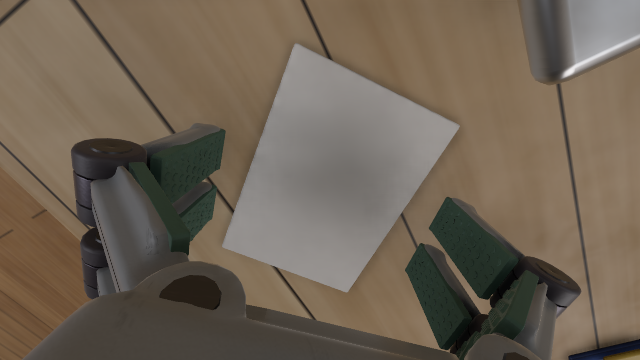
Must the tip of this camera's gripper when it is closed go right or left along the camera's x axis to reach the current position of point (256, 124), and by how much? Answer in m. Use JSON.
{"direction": "left", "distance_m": 0.040}

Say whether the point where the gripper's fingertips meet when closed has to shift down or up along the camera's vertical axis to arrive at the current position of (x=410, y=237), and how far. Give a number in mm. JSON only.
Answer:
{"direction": "down", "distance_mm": 25}

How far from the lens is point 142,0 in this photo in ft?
0.391

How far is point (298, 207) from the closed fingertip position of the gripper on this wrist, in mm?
34

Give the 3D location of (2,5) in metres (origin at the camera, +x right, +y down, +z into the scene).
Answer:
(-0.158, -0.087, 0.122)

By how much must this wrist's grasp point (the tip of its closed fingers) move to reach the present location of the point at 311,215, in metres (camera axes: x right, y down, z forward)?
(-0.008, 0.009, 0.032)

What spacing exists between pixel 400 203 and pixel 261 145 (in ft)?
0.305

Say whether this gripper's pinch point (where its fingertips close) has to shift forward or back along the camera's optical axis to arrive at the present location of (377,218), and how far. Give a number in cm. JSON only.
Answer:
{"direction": "forward", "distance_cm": 3.1}

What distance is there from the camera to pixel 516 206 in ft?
0.515

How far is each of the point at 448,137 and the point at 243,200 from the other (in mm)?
129

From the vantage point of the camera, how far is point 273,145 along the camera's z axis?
0.143 m

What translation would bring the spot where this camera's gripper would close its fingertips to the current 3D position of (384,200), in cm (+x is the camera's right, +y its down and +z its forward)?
(3.8, -0.1, 2.6)

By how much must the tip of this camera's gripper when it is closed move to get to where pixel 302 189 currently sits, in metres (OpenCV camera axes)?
(-0.014, -0.008, 0.025)

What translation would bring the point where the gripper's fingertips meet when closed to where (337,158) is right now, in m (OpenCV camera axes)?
(0.008, -0.027, 0.016)

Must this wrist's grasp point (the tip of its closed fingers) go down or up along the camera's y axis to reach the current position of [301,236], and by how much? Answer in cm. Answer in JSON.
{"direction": "down", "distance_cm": 2.4}

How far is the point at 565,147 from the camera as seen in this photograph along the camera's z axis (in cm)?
14.1

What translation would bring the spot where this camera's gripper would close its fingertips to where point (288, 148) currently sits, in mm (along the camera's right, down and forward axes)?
(-21, -33, 15)

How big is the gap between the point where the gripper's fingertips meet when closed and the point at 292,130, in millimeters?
47

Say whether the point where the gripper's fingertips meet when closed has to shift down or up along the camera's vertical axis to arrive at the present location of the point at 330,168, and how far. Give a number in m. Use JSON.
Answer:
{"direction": "up", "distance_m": 0.021}

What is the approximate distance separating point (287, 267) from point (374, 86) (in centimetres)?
13.4
